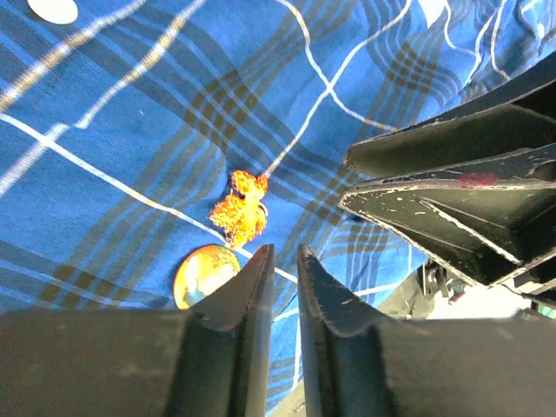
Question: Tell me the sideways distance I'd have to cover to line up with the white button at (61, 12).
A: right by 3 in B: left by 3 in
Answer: B: left by 3 in

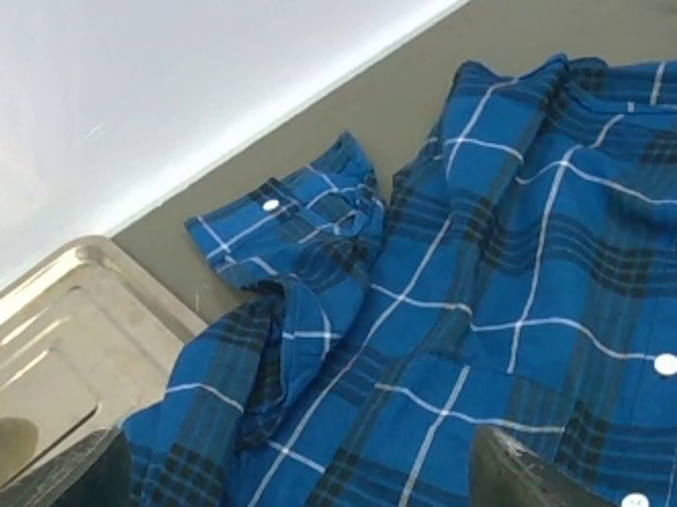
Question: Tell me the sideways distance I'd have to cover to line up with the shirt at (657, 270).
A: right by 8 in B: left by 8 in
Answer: A: right by 8 in

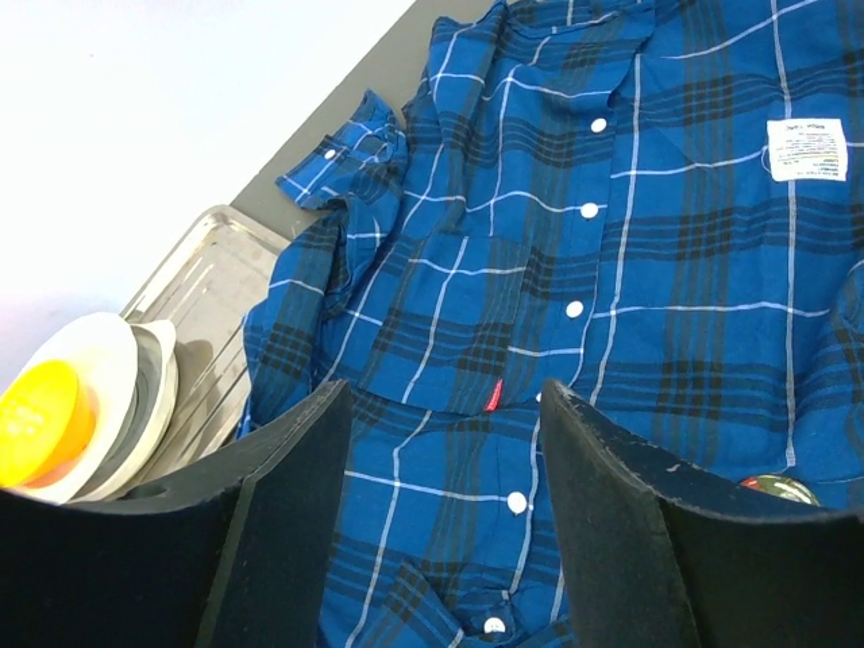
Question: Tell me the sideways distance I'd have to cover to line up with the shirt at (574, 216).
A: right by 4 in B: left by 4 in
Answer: A: right by 4 in

